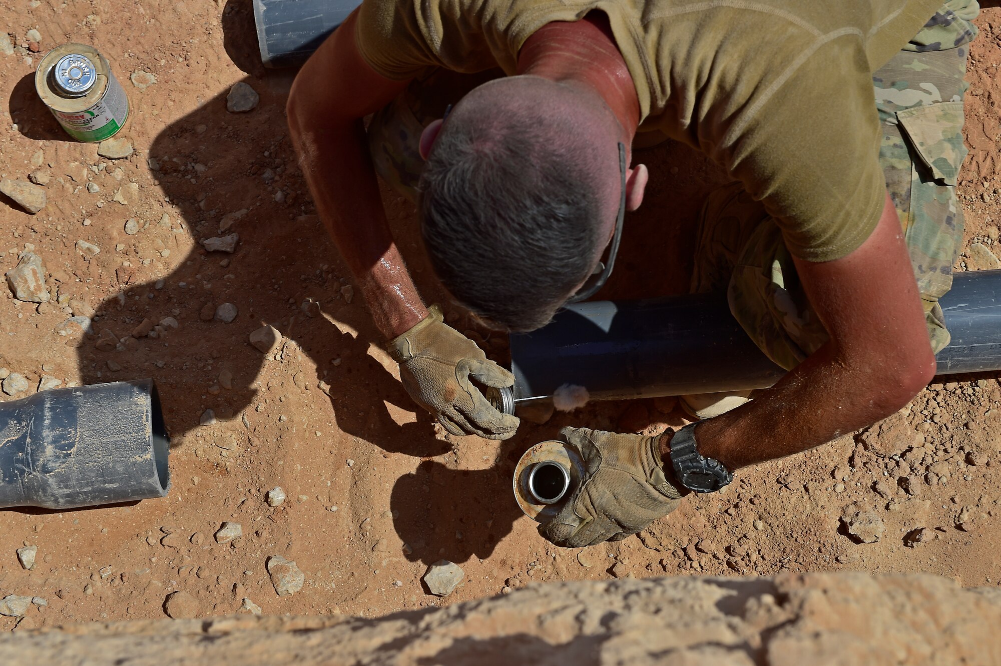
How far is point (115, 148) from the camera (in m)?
2.756
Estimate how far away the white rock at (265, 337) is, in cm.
256.1
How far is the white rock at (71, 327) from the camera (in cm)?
255.5
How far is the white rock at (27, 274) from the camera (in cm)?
257.0
